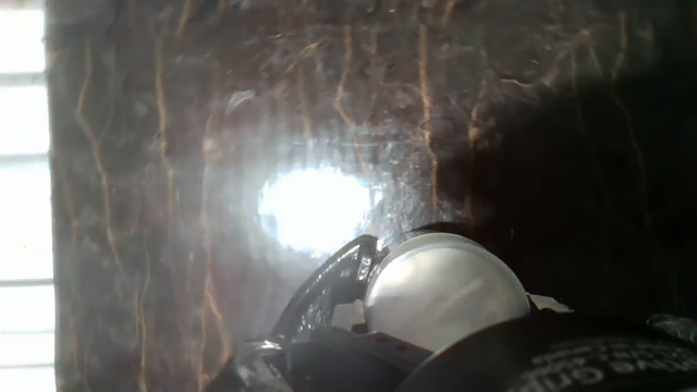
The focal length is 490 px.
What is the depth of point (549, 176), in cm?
26.7
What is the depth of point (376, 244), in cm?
26.9
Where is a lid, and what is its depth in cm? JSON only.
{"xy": [447, 292], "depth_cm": 19.9}
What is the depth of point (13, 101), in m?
0.282
